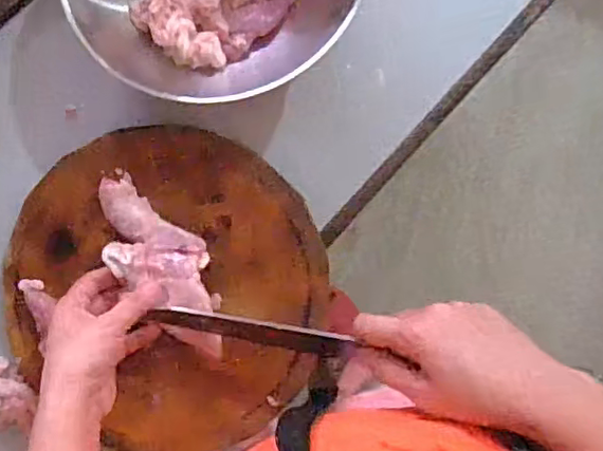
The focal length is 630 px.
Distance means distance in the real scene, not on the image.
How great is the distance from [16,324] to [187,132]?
0.762 ft

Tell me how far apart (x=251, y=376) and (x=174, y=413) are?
0.251ft

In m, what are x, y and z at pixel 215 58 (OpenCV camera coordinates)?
(-0.076, -0.146, 0.548)

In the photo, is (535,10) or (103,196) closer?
(103,196)

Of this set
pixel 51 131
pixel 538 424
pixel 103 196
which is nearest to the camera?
pixel 538 424

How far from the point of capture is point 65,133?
1.886 ft

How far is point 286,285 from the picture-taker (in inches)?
21.45

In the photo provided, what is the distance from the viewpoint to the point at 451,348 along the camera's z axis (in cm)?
43.6

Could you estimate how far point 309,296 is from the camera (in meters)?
0.55

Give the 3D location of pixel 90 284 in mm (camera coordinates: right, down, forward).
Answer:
(-173, 49, 497)

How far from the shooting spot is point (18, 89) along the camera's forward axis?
22.33 inches

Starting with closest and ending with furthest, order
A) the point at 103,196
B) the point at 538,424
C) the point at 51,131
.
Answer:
the point at 538,424, the point at 103,196, the point at 51,131

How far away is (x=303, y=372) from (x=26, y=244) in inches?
10.48

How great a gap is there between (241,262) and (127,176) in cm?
12.5

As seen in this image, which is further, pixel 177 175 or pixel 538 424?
pixel 177 175

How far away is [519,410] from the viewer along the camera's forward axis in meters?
0.41

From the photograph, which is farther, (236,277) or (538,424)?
(236,277)

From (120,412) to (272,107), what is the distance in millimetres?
300

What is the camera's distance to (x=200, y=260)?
512 millimetres

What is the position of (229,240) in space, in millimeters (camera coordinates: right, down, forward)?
(-64, 13, 552)

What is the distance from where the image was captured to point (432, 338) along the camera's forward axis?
44.4 centimetres

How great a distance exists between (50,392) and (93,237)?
165 mm

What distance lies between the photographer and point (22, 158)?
1.905ft
